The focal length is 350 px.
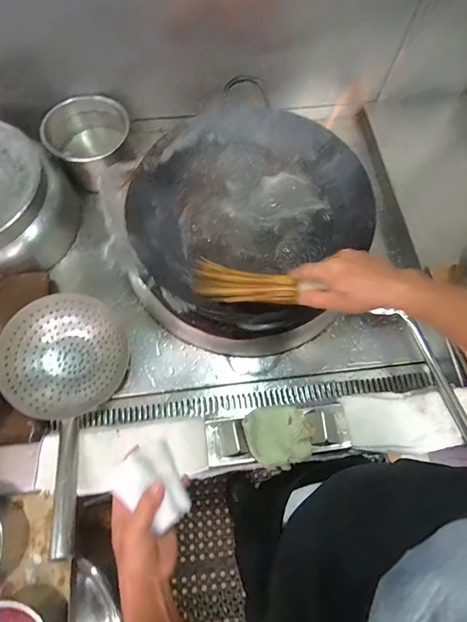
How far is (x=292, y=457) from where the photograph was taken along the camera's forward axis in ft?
1.974

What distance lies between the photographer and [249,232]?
71.9 centimetres

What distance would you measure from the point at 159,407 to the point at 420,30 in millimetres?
1040

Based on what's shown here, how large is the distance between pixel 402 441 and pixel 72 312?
2.213ft

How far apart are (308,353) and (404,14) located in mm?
794

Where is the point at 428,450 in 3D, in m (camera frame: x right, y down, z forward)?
(0.349, 0.249, 0.622)

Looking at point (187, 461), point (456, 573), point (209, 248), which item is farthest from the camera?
point (209, 248)

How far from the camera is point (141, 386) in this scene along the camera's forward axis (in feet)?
2.386

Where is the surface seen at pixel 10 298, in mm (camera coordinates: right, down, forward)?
(-481, -28, 751)

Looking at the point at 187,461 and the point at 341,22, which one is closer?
the point at 187,461

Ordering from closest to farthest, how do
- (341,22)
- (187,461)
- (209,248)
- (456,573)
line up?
(456,573)
(187,461)
(209,248)
(341,22)

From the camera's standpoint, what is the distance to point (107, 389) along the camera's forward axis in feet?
2.197

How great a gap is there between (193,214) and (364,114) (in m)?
0.607

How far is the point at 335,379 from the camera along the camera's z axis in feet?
2.447

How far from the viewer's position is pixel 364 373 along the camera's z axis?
2.465 feet

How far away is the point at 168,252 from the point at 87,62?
0.544m

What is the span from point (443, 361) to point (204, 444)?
50.1cm

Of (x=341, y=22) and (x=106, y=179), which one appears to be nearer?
(x=106, y=179)

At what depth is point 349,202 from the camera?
658 millimetres

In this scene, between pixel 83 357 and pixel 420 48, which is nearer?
pixel 83 357

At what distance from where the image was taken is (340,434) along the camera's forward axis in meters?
0.620

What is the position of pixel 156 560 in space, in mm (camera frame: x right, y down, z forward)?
(-92, 297, 415)

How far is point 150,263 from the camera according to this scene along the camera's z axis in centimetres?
60.3
